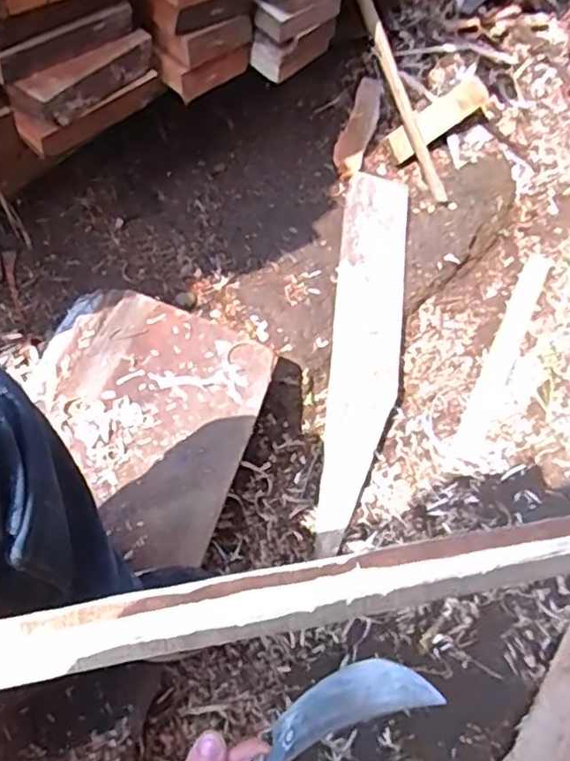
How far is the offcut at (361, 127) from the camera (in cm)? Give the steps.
Opposite edges: (378, 79), (340, 177)
Real size ≈ 19.9 cm
Size in pixels = √((378 - 340)² + (177 - 79)²) = 105 px
Focal length ≈ 660 px
Depth = focal length × real size / size in pixels = 660 × 19.9 / 105 = 125.1 cm
